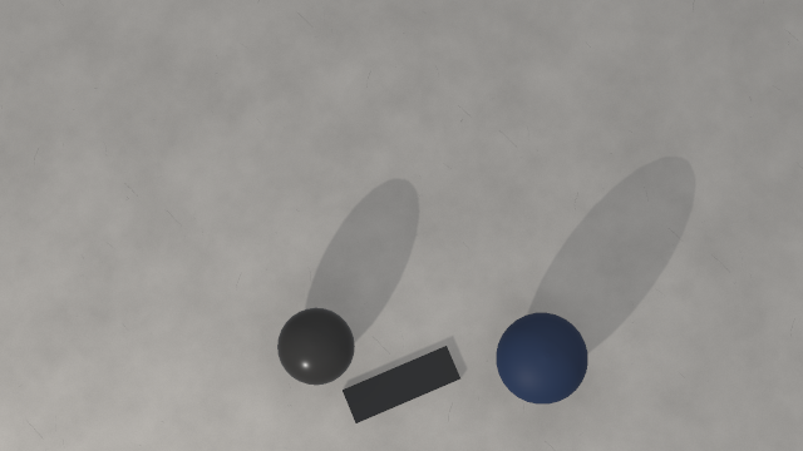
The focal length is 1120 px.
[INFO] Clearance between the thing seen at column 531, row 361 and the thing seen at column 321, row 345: 10.4cm
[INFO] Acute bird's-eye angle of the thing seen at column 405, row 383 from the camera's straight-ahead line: 69°
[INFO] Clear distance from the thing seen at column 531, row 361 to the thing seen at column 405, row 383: 3.3cm
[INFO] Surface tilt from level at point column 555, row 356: 10°
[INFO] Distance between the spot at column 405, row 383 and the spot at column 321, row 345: 8.3cm
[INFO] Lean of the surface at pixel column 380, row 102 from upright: 90°
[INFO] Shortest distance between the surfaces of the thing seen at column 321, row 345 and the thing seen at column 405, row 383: 1.5cm
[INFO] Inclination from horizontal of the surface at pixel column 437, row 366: 0°
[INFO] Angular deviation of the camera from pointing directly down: 10°
